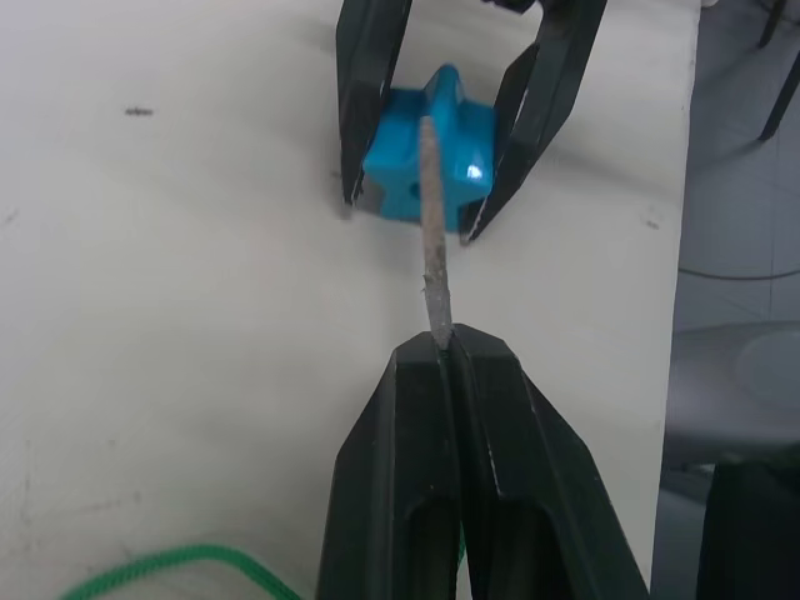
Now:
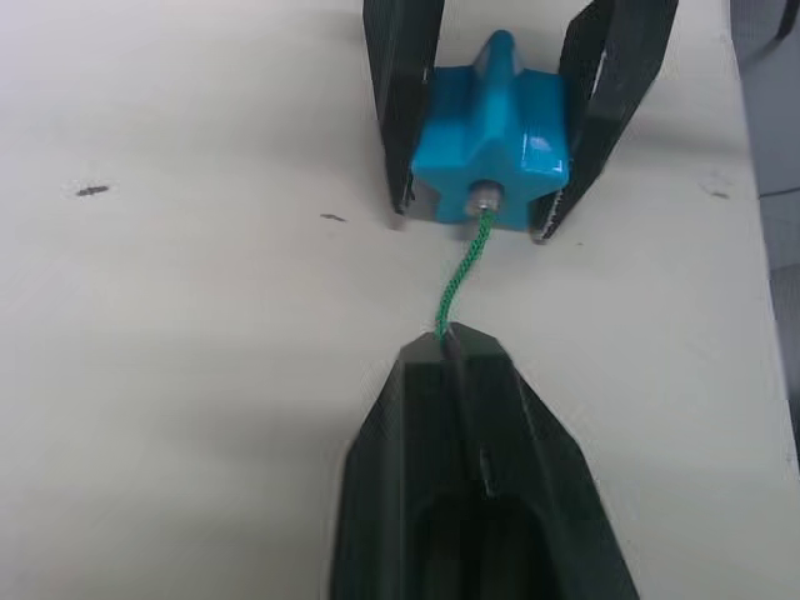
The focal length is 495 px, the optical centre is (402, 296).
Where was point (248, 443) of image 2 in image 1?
[185, 350]
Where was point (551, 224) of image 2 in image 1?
[477, 228]
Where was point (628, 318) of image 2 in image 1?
[524, 314]
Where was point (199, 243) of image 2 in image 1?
[181, 186]
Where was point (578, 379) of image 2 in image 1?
hidden
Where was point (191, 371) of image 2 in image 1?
[151, 286]
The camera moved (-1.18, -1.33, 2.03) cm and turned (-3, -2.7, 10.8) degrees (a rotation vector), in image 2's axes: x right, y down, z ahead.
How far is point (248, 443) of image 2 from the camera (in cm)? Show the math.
Match in image 1: (185, 350)
Lens distortion: small
With the camera's turn undone = (185, 350) rotated by (3, 2.7, -10.8) degrees = (225, 360)
Disparity in y = 360 − 443 = -83 px
Pixels from centre = 360 − 296 = 64 px
Depth = (focal length × move down − pixels from centre × move ahead) ÷ disparity = (495 × (-1.33) − 64 × 2.03) ÷ (-83) = (-658.35 − 129.92) ÷ (-83) = -788.27 ÷ (-83) = 9.5 cm
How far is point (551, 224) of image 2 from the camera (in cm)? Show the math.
Match in image 1: (477, 228)
Lens distortion: small
With the camera's turn undone = (477, 228) rotated by (3, 2.7, -10.8) degrees = (485, 186)
Disparity in x = 485 − 551 = -66 px
Pixels from centre = 485 − 402 = 83 px
Depth = (focal length × move right − pixels from centre × move ahead) ÷ disparity = (495 × (-1.18) − 83 × 2.03) ÷ (-66) = (-584.1 − 168.49) ÷ (-66) = -752.59 ÷ (-66) = 11.4 cm
